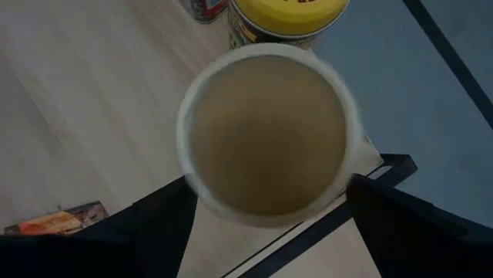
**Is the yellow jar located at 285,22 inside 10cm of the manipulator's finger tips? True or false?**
True

